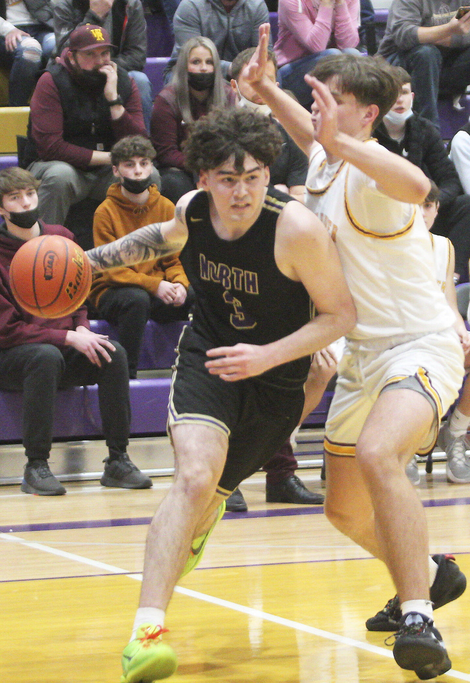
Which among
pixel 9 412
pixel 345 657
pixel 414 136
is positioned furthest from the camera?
pixel 414 136

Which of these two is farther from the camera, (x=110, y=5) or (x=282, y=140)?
(x=110, y=5)

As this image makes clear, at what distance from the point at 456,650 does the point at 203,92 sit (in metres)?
9.18

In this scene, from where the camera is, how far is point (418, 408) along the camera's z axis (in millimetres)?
5105

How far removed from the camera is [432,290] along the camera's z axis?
5.75 metres

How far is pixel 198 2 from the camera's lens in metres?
15.5

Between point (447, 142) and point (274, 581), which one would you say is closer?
point (274, 581)

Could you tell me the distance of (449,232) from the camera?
14.9 m

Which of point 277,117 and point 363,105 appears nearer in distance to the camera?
point 363,105

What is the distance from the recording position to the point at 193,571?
7.37 m

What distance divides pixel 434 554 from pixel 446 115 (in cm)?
1105

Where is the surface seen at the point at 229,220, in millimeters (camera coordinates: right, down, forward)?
(-16, -367, 5469)

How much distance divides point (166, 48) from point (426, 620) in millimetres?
14342

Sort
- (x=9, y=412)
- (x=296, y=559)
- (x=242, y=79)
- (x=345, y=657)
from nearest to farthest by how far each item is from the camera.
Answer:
(x=345, y=657)
(x=242, y=79)
(x=296, y=559)
(x=9, y=412)

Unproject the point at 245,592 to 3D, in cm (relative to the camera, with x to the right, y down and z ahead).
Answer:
(4, 91, 657)

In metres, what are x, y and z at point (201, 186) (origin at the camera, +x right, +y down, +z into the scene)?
(-0.11, -0.51, 5.96)

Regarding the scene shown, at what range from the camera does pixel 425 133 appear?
570 inches

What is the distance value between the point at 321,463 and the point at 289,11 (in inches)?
188

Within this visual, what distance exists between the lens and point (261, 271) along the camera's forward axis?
5.51m

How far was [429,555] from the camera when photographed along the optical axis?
19.4 feet

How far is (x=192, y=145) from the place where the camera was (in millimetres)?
5453

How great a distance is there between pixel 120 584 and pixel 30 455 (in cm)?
422

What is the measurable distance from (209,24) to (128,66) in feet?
2.88
